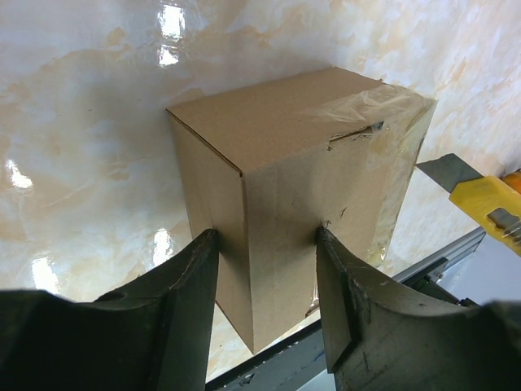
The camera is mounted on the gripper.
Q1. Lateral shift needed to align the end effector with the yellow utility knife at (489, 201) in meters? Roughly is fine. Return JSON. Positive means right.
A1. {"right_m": 0.10}

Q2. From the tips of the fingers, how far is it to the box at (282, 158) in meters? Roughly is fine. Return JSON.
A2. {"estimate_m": 0.06}

